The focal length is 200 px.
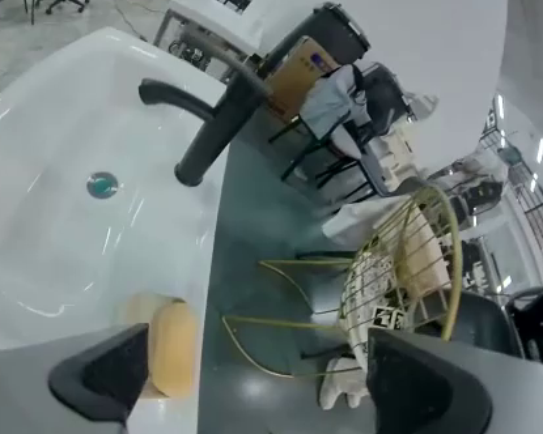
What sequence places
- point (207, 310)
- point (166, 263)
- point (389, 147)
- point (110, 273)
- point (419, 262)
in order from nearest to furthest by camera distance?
1. point (110, 273)
2. point (166, 263)
3. point (419, 262)
4. point (207, 310)
5. point (389, 147)

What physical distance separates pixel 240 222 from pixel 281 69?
132.3 cm

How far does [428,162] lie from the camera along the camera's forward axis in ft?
10.300

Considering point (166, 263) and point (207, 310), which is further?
point (207, 310)

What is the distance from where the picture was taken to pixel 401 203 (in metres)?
0.701

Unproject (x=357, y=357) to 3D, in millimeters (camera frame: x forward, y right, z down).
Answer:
(348, 192, 298)

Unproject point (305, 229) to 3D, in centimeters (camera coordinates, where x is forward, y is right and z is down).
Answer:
(128.0, 22.3, 8.0)

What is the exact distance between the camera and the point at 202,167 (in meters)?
0.258

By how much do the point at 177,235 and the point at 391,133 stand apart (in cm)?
325.6

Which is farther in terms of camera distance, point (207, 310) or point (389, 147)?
point (389, 147)

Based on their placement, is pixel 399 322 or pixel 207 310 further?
pixel 207 310

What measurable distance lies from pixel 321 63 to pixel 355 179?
4.825 ft

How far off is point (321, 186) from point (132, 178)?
1555 mm

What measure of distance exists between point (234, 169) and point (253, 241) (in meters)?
0.425

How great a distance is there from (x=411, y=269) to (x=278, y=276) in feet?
1.962

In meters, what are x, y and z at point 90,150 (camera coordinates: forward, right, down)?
(0.202, -0.243, -0.096)

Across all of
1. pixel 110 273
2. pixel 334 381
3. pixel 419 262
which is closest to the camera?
pixel 110 273

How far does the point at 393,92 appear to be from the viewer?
5.523 feet

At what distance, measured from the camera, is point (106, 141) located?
0.726 feet

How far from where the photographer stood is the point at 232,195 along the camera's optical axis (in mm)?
988

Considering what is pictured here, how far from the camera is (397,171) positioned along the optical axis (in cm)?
311.2

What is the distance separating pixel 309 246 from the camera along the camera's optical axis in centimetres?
123.2

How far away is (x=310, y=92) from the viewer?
1222 mm
